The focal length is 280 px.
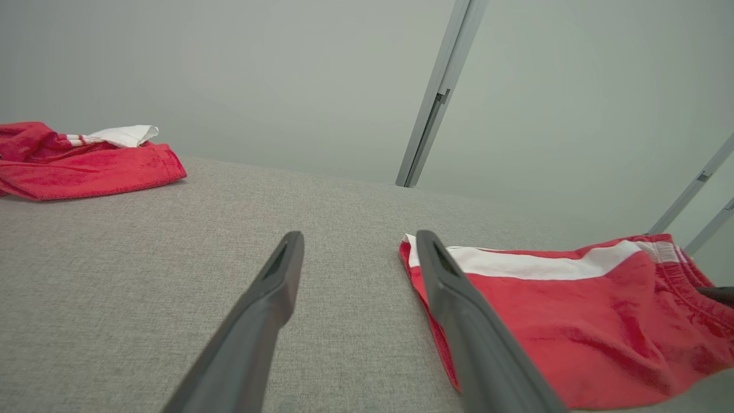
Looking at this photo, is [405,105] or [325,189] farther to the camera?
[405,105]

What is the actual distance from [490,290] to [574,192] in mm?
860

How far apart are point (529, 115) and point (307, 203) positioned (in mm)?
685

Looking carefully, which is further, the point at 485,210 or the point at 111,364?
the point at 485,210

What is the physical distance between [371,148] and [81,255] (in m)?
0.604

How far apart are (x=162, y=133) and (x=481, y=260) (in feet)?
2.315

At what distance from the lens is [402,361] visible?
0.617 ft

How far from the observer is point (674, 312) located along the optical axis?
9.39 inches

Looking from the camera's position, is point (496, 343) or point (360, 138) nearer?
point (496, 343)

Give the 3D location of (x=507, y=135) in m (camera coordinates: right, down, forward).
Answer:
(0.380, -0.192, 0.766)

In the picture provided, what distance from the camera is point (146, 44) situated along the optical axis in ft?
1.777

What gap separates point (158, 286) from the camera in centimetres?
19.2

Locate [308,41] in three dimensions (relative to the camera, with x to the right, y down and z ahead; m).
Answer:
(-0.119, -0.339, 0.586)

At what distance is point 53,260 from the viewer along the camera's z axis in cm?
19.0

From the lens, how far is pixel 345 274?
243 mm

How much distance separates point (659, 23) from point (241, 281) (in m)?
1.047

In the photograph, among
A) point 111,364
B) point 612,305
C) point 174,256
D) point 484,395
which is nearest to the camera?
point 484,395

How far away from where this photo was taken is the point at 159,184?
29.7 centimetres

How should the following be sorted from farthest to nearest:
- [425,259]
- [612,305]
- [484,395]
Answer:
[612,305]
[425,259]
[484,395]

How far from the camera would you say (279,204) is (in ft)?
1.053

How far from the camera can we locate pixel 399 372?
18.1cm

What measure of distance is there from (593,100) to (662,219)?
64.7 centimetres

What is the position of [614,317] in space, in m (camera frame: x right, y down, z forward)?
(0.218, 0.098, 0.236)
